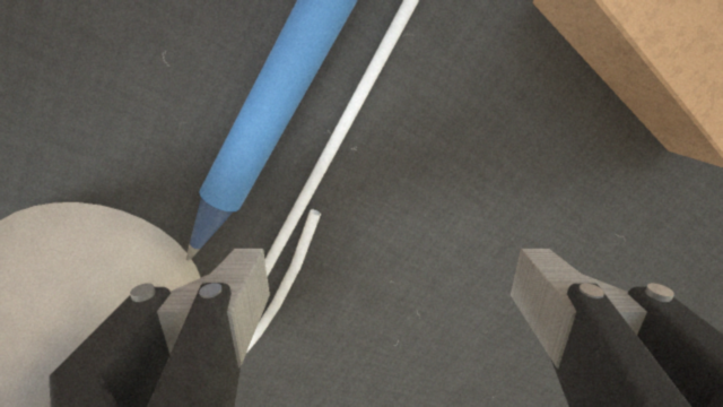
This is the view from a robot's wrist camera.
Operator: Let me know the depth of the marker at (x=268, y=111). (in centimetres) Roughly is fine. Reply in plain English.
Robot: Looks like 10 centimetres.
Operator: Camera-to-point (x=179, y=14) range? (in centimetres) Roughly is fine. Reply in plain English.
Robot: The camera is 10 centimetres from point (x=179, y=14).
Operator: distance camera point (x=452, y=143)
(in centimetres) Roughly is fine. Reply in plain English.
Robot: I'd estimate 13 centimetres.
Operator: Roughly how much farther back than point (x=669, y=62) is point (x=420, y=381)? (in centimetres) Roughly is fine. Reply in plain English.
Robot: My estimate is 9 centimetres.
